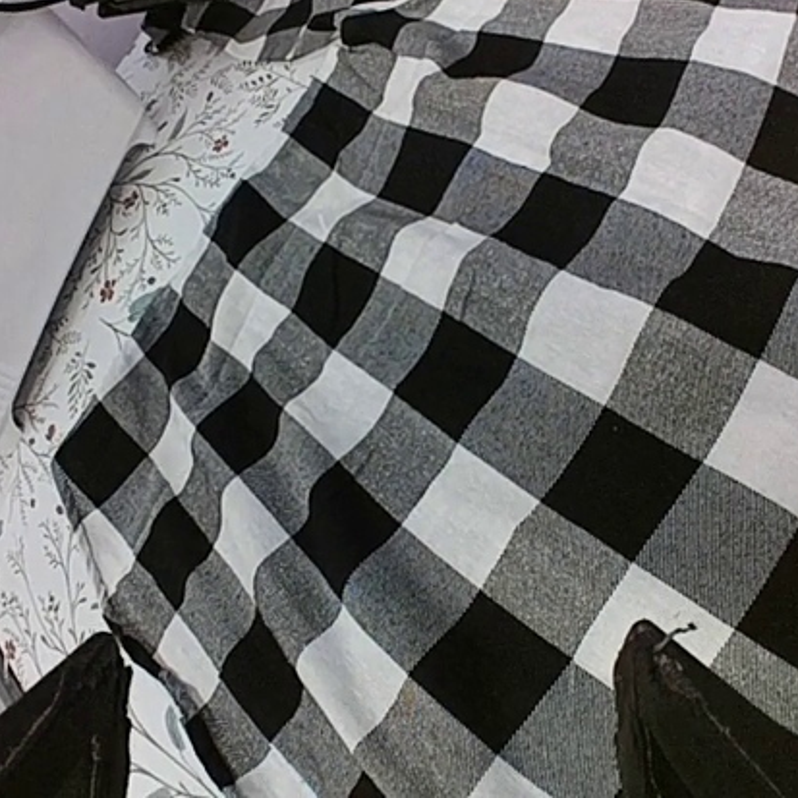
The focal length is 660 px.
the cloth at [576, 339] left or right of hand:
right
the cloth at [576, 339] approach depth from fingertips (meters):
0.140
